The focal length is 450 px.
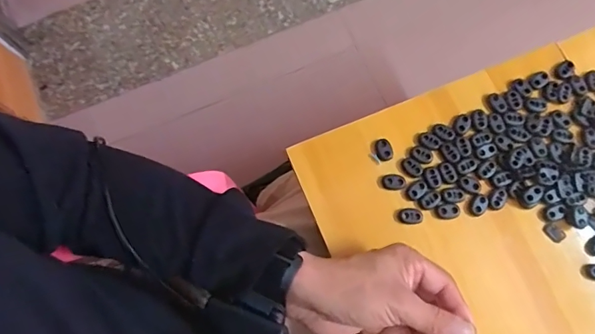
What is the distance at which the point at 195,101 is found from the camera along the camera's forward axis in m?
0.982

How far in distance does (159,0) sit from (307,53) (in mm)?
365

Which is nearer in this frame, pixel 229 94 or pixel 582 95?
pixel 582 95

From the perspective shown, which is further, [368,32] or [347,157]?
[368,32]

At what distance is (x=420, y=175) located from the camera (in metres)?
0.425

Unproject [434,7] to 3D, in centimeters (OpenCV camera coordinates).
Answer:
(30.5, -35.3, 99.8)

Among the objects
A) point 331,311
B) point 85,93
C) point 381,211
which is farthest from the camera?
point 85,93

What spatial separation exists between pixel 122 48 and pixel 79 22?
11.3 cm

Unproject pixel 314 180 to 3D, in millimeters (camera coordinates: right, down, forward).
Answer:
(16, 13, 434)

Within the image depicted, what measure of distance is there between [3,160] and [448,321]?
34.1 cm

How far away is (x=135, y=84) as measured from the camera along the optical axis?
38.78 inches

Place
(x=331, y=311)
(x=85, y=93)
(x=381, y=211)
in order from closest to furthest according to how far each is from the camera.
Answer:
1. (x=331, y=311)
2. (x=381, y=211)
3. (x=85, y=93)

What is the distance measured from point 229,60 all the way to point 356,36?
0.946 ft

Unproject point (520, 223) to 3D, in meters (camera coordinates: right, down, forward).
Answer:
(0.207, 0.053, 0.418)

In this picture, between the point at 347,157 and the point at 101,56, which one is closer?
the point at 347,157

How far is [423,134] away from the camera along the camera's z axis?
436 millimetres

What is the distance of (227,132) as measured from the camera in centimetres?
100.7

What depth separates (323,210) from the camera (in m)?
0.431

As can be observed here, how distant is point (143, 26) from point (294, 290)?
34.17 inches

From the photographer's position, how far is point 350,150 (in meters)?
0.431

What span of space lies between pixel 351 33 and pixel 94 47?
0.571 m

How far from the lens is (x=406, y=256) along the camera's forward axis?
35.9 cm

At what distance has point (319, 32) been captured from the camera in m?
1.002
